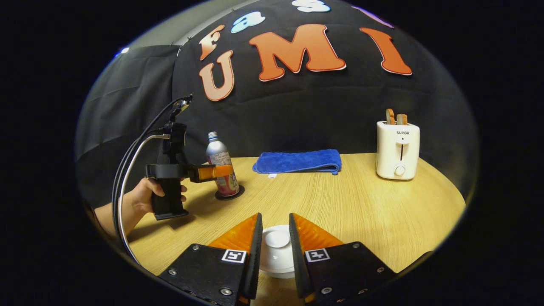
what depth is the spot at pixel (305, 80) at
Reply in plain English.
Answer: I'd say 40.7 centimeters.
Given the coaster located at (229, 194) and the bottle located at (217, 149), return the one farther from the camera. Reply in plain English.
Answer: The coaster is deeper.
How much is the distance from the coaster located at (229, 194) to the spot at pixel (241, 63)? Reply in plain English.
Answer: Looks like 60.8 centimeters.
